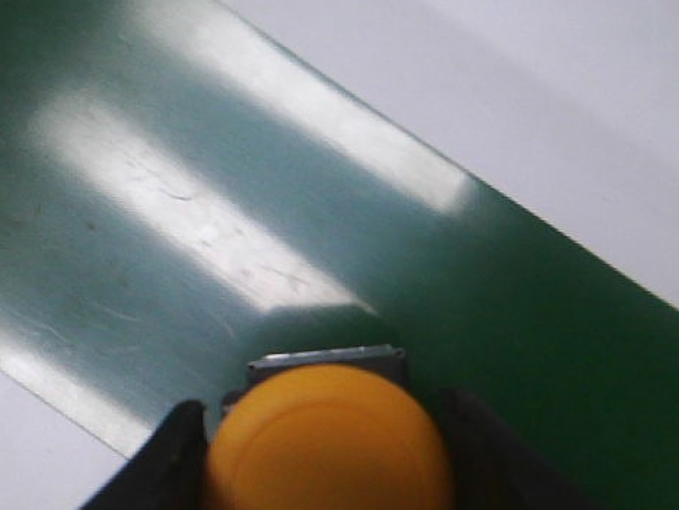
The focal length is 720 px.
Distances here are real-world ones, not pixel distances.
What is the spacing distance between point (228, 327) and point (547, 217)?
0.15 metres

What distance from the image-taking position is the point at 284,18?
328 millimetres

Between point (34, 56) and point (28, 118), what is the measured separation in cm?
2.3

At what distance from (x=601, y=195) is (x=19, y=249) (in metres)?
0.24

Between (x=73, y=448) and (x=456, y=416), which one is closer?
(x=456, y=416)

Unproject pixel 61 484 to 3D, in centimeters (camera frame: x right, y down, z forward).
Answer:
(-12.0, 9.9, 30.9)

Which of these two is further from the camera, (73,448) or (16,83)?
(73,448)

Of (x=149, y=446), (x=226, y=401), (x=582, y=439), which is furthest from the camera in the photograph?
(x=582, y=439)

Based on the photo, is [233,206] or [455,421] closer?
[455,421]

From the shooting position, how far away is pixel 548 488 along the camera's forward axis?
3.30 inches

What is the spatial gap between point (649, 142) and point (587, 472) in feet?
0.52

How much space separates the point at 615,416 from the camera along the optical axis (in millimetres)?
244

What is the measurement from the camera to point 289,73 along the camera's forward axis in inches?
10.04

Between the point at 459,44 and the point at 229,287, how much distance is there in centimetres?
16.3

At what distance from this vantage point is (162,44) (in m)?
0.26

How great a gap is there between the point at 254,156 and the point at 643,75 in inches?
7.44

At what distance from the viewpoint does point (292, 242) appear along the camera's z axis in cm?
24.9

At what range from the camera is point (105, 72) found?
0.26 meters

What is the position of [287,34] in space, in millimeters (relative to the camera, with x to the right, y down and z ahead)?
(-24, -100, 327)

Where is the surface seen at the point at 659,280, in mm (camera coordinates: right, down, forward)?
(139, 11, 319)

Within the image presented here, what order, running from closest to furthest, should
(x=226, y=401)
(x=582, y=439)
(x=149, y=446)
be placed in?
1. (x=149, y=446)
2. (x=226, y=401)
3. (x=582, y=439)

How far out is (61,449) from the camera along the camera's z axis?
0.31 metres

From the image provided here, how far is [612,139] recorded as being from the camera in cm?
32.6
